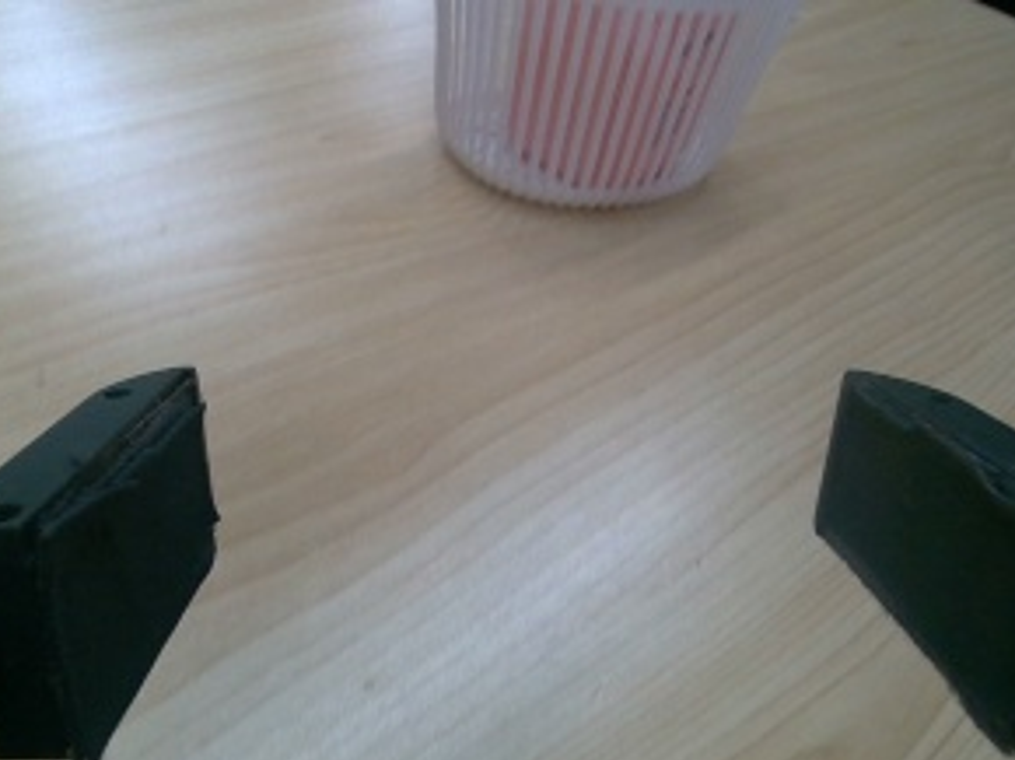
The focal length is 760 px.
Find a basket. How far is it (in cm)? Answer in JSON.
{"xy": [610, 89], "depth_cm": 26.5}
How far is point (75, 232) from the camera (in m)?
0.27
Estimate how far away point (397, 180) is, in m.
0.31
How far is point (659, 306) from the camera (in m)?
0.28
